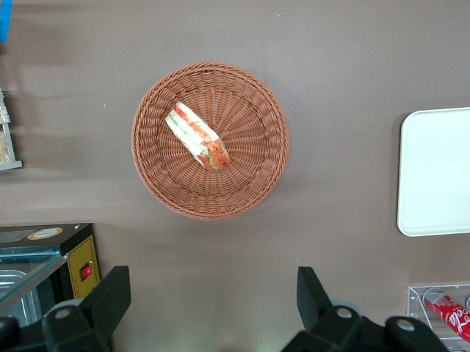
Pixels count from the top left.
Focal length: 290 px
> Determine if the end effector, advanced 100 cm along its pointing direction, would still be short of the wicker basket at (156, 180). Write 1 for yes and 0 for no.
0
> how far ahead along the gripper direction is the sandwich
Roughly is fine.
32 cm
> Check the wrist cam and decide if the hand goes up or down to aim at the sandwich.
up
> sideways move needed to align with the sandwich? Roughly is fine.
left 5 cm
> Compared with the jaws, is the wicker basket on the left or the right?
left
